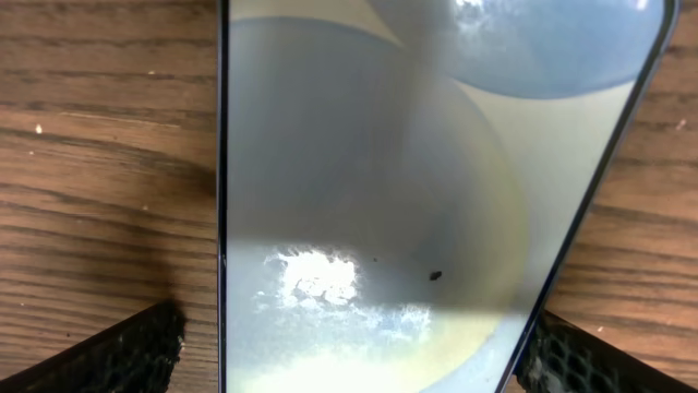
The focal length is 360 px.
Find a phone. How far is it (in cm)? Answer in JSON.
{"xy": [425, 116], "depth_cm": 6.8}
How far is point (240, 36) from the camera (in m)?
0.06
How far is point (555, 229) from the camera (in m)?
0.08
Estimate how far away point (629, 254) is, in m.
0.08
